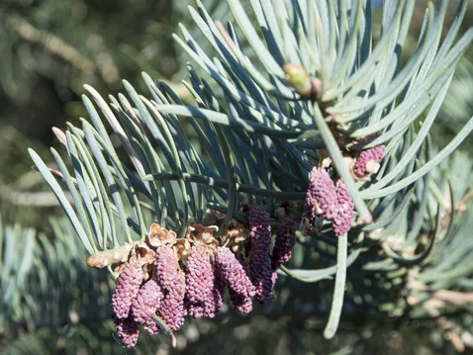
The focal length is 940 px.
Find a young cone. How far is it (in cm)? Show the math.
Location: (200, 284)
Opposite edges: (198, 244), (202, 315)
Size in the image = √((202 − 198)² + (315 − 244)²) = 71 px
Actual size ≈ 1.8 cm
Distance from the camera = focal length × actual size / size in the image = 940 × 1.8 / 71 = 23.8 cm
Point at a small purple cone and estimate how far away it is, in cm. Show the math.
Location: (260, 253)
Opposite edges: (258, 206), (263, 303)
Size in the image = √((263 − 258)² + (303 − 206)²) = 97 px
Actual size ≈ 2.5 cm
Distance from the camera = focal length × actual size / size in the image = 940 × 2.5 / 97 = 24.2 cm
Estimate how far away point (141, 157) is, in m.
0.240
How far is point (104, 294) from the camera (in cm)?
34.0
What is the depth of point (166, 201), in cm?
25.3
